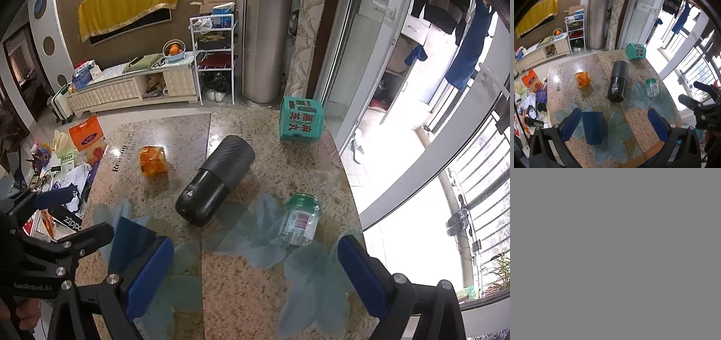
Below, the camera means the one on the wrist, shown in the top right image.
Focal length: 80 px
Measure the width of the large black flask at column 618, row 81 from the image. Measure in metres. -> 0.070 m.
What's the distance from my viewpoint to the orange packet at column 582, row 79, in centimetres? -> 28.9 cm.
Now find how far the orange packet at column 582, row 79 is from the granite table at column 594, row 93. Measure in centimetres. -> 7.8 cm.
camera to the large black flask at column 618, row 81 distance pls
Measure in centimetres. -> 29.5 cm.
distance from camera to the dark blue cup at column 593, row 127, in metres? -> 0.211 m.
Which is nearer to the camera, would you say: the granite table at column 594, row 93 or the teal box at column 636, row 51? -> The granite table.
